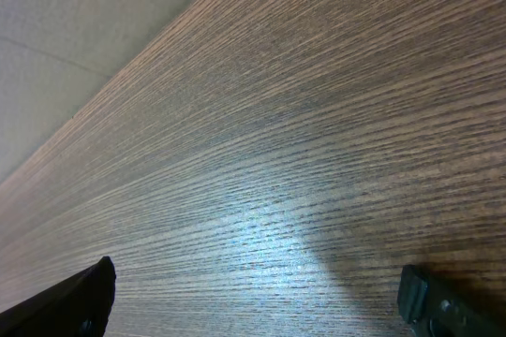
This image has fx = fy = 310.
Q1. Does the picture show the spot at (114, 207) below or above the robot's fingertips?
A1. above

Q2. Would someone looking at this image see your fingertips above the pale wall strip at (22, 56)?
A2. nope

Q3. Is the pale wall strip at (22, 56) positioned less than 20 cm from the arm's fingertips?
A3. nope

